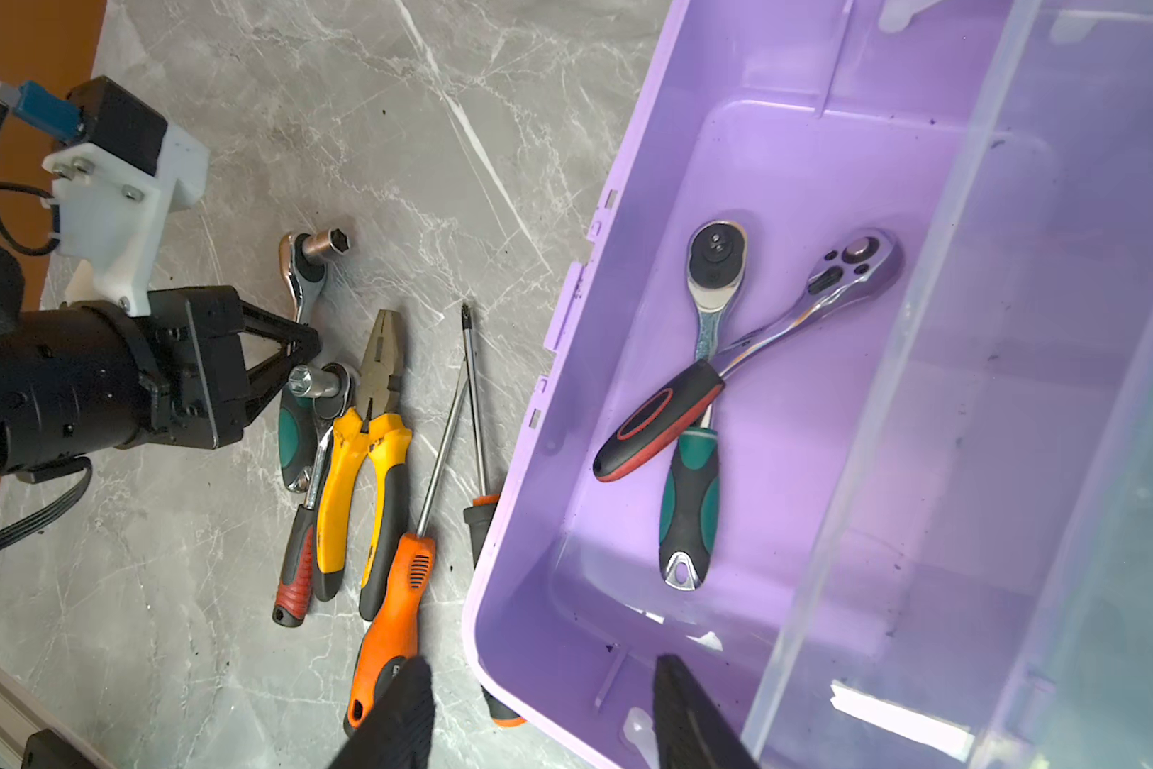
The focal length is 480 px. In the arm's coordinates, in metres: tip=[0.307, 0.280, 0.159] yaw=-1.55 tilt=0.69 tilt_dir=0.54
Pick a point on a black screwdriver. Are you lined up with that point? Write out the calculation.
Black screwdriver: at (475, 511)
Spot straight below the gripper: (651, 555)
Gap right in the picture ~ -0.083 m
Gap up in the picture ~ 0.019 m
Picture right, in the arm's axes = (cos(yaw), sin(yaw)) = (cos(-1.55), sin(-1.55)) = (0.021, -1.000)
Picture up, in the arm's axes = (-sin(yaw), cos(yaw)) = (1.000, 0.021)
Move = gap right * picture right + gap up * picture up = -0.083 * (0.021, -1.000) + 0.019 * (1.000, 0.021) = (0.017, 0.083) m
Target = tip + move = (0.307, 0.280) + (0.017, 0.083) = (0.324, 0.363) m
Length of the move = sqrt(0.017**2 + 0.083**2) = 0.085 m
Lined up (within 0.02 m)? 0.085 >= 0.02, so no
